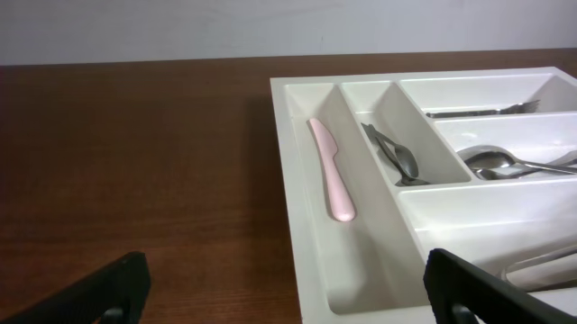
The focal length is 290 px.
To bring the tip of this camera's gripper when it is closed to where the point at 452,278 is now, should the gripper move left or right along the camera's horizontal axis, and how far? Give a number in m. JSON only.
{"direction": "right", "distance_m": 0.046}

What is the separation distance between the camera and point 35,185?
319mm

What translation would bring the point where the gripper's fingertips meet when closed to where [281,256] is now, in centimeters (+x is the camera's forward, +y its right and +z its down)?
(16.3, -0.7, 5.0)

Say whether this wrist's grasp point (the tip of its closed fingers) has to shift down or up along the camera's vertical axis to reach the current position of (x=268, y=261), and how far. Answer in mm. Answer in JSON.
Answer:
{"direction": "down", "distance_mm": 53}

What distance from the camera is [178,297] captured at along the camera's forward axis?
23.0 centimetres

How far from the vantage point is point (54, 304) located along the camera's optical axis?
6.1 centimetres

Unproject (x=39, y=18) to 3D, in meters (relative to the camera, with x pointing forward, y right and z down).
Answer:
(0.503, -0.435, -0.250)

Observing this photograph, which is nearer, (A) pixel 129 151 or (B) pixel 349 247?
(B) pixel 349 247

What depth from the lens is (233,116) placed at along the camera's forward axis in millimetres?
425

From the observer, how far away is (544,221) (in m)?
0.284

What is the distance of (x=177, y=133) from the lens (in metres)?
0.392

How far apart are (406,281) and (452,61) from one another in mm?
520

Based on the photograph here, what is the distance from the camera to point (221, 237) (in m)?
0.273

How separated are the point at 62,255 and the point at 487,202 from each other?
38.8 centimetres

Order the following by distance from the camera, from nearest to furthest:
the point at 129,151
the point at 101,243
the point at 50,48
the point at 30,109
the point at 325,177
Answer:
the point at 101,243 < the point at 325,177 < the point at 129,151 < the point at 30,109 < the point at 50,48

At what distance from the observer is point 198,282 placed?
0.787 feet

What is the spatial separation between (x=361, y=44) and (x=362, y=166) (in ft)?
1.279

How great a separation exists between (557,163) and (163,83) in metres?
0.580

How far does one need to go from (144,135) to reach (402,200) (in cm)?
32.9

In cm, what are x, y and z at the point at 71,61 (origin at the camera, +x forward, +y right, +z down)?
(55.6, -42.0, -19.5)

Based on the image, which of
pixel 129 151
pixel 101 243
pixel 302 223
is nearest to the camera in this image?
pixel 302 223

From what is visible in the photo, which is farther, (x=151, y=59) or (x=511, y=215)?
(x=151, y=59)

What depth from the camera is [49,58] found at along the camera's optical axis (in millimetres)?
550

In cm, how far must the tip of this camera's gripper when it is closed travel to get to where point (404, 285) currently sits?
16.9

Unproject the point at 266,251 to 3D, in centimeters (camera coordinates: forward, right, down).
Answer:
(26.2, -2.1, 8.0)

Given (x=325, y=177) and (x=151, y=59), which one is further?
(x=151, y=59)

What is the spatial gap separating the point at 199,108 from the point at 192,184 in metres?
0.161
